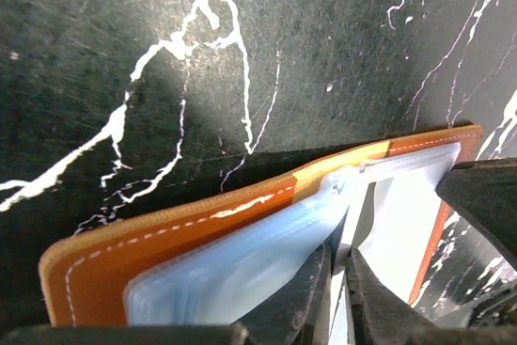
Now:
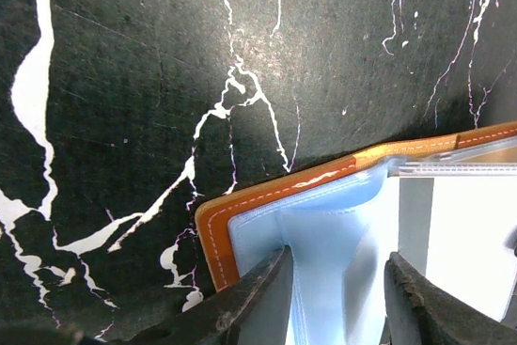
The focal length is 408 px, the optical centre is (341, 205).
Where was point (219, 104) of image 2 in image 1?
[178, 36]
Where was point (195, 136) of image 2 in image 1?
[134, 76]
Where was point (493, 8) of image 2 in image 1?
[492, 6]
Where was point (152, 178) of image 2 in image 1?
[53, 128]
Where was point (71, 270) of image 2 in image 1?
out of view
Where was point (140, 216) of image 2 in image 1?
[21, 187]
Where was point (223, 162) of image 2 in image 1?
[167, 123]
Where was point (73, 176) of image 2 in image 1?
out of view
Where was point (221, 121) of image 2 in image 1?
[176, 63]
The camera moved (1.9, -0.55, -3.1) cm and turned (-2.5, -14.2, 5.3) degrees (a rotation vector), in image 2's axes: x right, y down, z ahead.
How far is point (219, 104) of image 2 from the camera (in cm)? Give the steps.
In image 1: (178, 36)
Lens distortion: small
With the camera's turn undone = (178, 36) rotated by (2.5, 14.2, -5.3) degrees = (270, 38)
Parallax in y = 38 − 104 = -66 px
Pixels from centre = 38 − 205 = -167 px
Depth = (focal length × move down − pixels from centre × move ahead) / parallax = (408 × (-0.55) − (-167) × (-3.1)) / (-66) = (-224.4 − 517.7) / (-66) = -742.1 / (-66) = 11.2 cm
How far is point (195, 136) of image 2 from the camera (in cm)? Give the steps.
In image 1: (134, 76)
Lens distortion: small
With the camera's turn undone = (134, 76) rotated by (2.5, 14.2, -5.3) degrees = (237, 82)
Parallax in y = 82 − 136 = -54 px
Pixels from centre = 82 − 205 = -123 px
Depth = (focal length × move down − pixels from centre × move ahead) / parallax = (408 × (-0.55) − (-123) × (-3.1)) / (-54) = (-224.4 − 381.3) / (-54) = -605.7 / (-54) = 11.2 cm
